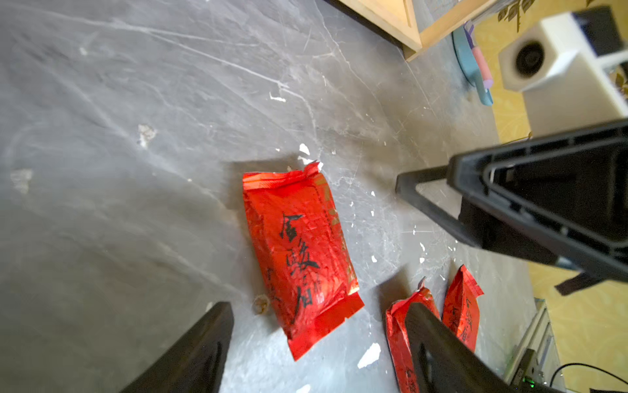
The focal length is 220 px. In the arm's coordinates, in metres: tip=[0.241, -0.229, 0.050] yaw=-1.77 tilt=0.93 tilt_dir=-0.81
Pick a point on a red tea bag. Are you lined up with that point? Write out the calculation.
Red tea bag: at (308, 273)
Spot straight below the gripper: (285, 303)
Error right in the picture ≈ 0.012 m
Error up in the picture ≈ 0.014 m
Picture right, in the arm's axes = (cos(yaw), sin(yaw)) = (cos(-1.77), sin(-1.77)) = (-0.198, -0.980)
Picture up, in the arm's axes = (-sin(yaw), cos(yaw)) = (0.980, -0.198)
Move = error right × picture right + error up × picture up = 0.012 × (-0.198, -0.980) + 0.014 × (0.980, -0.198) = (0.011, -0.015) m
Target = tip + move = (0.241, -0.229) + (0.011, -0.015) = (0.252, -0.244) m
Distance to move = √(0.011² + (-0.015)²) = 0.019 m
Lined up (within 0.02 m)? 0.019 < 0.02, so yes
